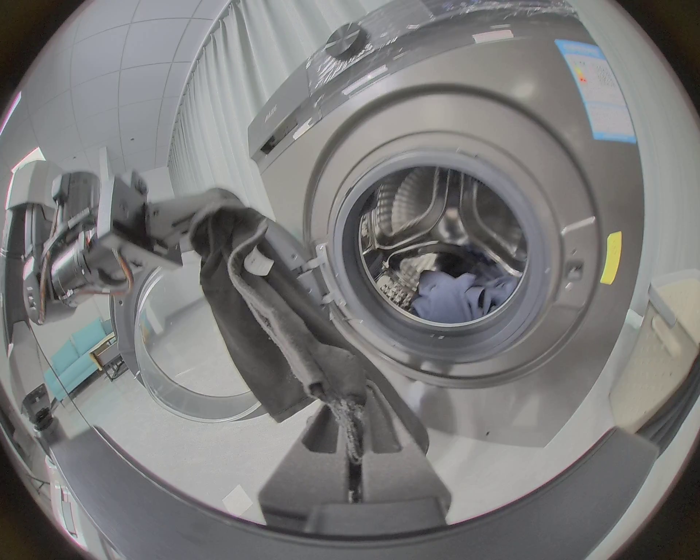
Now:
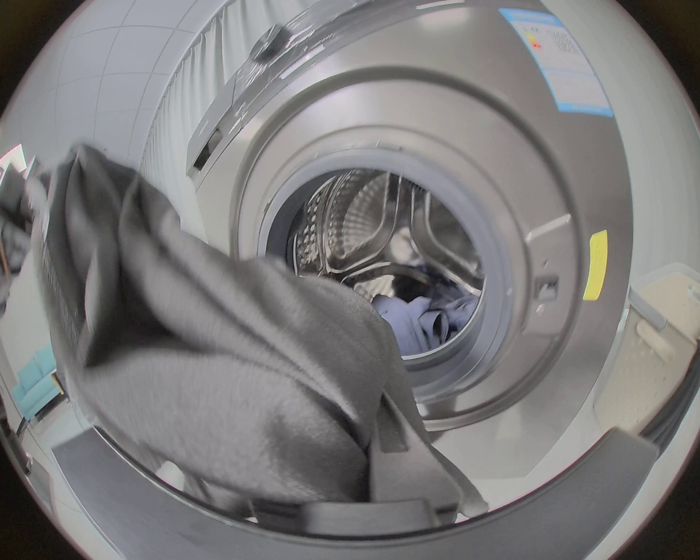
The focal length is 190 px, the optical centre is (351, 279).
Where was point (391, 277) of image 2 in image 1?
[435, 254]
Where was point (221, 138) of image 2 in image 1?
[296, 126]
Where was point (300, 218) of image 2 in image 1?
[370, 203]
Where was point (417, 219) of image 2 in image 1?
[465, 204]
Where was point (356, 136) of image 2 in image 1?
[436, 140]
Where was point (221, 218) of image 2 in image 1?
[292, 199]
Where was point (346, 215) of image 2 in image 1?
[396, 195]
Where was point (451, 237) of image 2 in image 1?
[493, 219]
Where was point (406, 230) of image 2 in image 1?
[454, 212]
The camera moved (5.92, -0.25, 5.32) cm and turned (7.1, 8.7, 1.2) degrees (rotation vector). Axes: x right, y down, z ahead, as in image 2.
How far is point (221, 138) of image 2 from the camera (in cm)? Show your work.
Match in image 1: (296, 126)
Lens distortion: too large to triangulate
Depth by eye ≈ 21.7 cm
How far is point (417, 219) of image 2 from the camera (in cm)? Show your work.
Match in image 1: (465, 204)
Lens distortion: too large to triangulate
Depth by eye ≈ 41.1 cm
